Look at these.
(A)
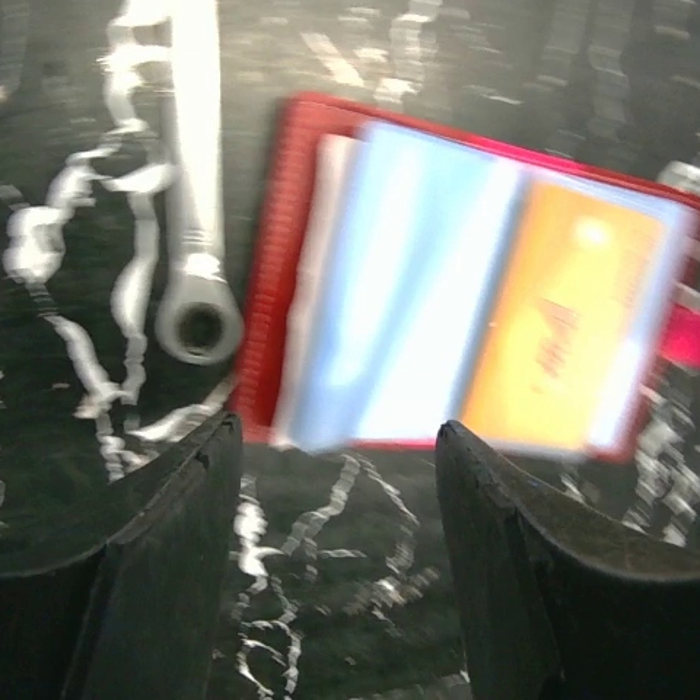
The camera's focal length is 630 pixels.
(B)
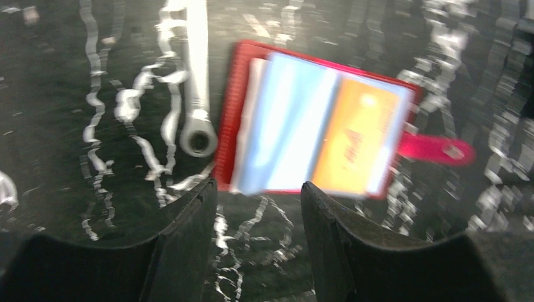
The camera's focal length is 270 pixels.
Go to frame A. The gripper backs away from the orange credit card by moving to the left.
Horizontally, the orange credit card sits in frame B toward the right.
